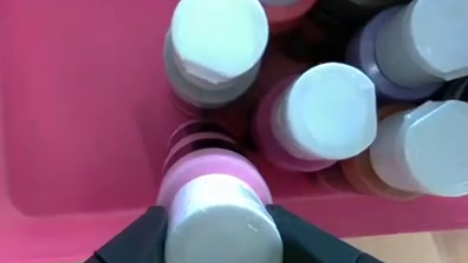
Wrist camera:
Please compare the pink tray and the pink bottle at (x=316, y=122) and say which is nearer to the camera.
pink bottle
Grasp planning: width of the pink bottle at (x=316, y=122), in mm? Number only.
25
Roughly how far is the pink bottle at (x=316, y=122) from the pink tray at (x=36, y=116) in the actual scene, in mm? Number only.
152
